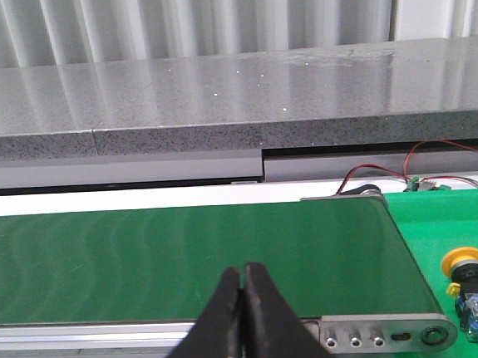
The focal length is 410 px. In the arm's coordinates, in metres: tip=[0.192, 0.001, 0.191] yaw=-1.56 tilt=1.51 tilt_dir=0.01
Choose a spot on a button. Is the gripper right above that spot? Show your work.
Button: at (474, 294)
Going straight down, the gripper lands: below the picture
Offset right in the picture ≈ 0.161 m
Offset up in the picture ≈ 0.162 m
Picture right, in the arm's axes = (cos(yaw), sin(yaw)) = (cos(-1.56), sin(-1.56)) = (0.011, -1.000)
Picture up, in the arm's axes = (-sin(yaw), cos(yaw)) = (1.000, 0.011)
Move = offset right × picture right + offset up × picture up = 0.161 × (0.011, -1.000) + 0.162 × (1.000, 0.011) = (0.164, -0.159) m
New position = tip + move = (0.192, 0.001) + (0.164, -0.159) = (0.356, -0.158) m
Distance to move = √(0.164² + (-0.159)²) = 0.228 m
Lined up (within 0.02 m)? 0.228 ≥ 0.02, so no
